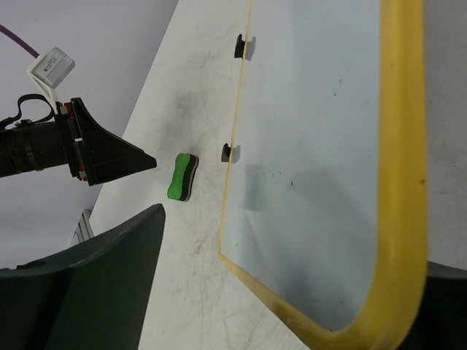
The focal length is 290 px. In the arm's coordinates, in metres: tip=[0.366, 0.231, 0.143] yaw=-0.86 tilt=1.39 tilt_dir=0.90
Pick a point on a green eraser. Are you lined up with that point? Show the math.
Green eraser: pixel (179, 191)
Going straight down, the gripper lands at: (347, 245)
Gap right in the image ~ -0.229 m
Gap up in the image ~ 0.108 m
Image right, in the arm's axes = (cos(yaw), sin(yaw)) = (cos(-0.86), sin(-0.86)) = (0.652, -0.758)
Image up, in the arm's axes = (-sin(yaw), cos(yaw)) = (0.758, 0.652)
Move = gap right * image right + gap up * image up = -0.229 * (0.652, -0.758) + 0.108 * (0.758, 0.652) = (-0.067, 0.244) m
New position = tip + move = (0.366, 0.231) + (-0.067, 0.244) = (0.299, 0.475) m
Distance to move = sqrt((-0.067)**2 + 0.244**2) = 0.253 m
Lined up (within 0.02 m)? 0.253 >= 0.02, so no
